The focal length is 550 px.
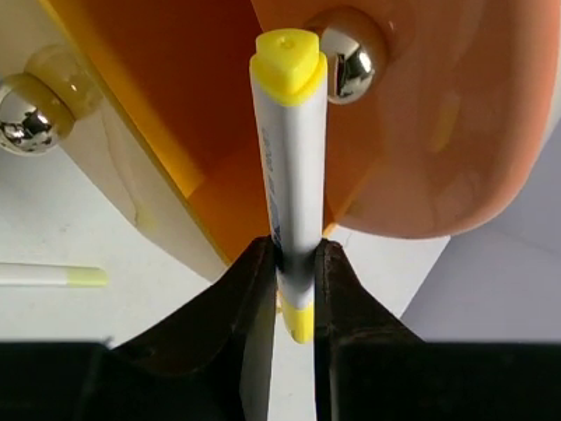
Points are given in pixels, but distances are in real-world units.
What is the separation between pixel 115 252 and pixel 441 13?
0.312 meters

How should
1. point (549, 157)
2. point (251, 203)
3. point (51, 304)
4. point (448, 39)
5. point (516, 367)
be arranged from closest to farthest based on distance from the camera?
point (516, 367) → point (448, 39) → point (251, 203) → point (51, 304) → point (549, 157)

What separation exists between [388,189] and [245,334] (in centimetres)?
11.1

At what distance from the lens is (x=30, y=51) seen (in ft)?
0.476

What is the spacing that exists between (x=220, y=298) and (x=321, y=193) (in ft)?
0.111

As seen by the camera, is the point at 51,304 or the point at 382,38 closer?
the point at 382,38

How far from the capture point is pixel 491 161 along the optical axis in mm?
137

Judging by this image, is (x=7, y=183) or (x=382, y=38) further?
(x=7, y=183)

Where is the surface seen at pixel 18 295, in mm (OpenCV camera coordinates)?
(-155, 51, 338)

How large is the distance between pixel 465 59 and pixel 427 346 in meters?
0.097

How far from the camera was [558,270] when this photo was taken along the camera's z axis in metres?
0.842

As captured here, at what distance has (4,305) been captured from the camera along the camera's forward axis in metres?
0.333

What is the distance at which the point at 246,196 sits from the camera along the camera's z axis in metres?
0.252

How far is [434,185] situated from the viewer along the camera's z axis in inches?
6.45

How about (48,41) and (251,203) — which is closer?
(48,41)

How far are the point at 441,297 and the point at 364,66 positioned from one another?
0.819 meters

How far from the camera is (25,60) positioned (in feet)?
0.501

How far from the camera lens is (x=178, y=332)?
0.085 m

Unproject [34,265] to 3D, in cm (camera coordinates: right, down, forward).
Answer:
(-14.6, 3.2, 33.6)

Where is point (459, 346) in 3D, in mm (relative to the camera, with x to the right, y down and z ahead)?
(11, 8, 34)

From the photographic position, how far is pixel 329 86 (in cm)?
12.8

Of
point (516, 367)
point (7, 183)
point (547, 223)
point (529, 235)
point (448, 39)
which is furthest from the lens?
point (529, 235)

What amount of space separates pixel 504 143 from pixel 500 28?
34 millimetres
